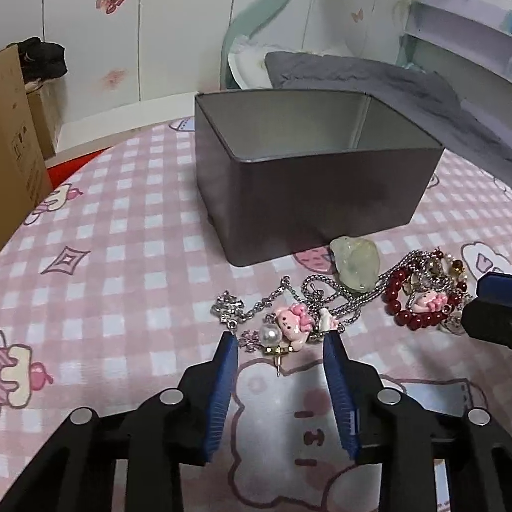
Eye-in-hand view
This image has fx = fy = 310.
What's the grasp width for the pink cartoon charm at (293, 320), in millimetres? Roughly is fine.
15 mm
